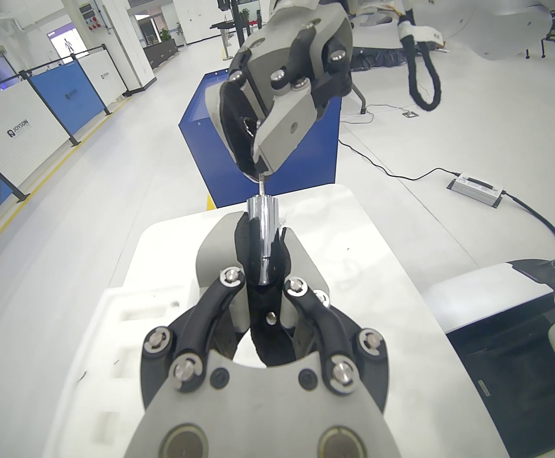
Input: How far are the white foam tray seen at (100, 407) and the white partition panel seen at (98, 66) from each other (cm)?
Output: 612.2 centimetres
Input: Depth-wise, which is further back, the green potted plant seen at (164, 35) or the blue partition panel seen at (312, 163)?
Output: The green potted plant
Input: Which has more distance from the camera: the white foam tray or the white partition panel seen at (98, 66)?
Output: The white partition panel
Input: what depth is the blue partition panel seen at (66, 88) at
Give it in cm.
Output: 314.8 centimetres
